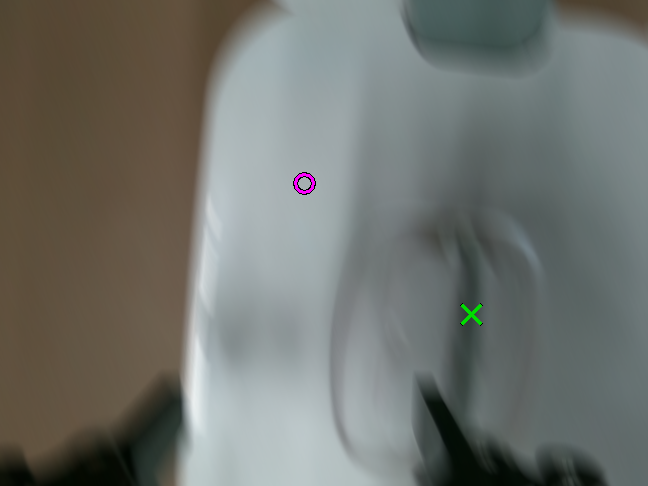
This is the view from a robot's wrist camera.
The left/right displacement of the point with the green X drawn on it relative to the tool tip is 3.3 inches right.
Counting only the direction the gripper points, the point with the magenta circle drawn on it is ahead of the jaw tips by 1.2 inches.
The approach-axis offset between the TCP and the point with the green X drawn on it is 1.4 inches.
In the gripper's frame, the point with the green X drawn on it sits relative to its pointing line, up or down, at 1.0 inches up.
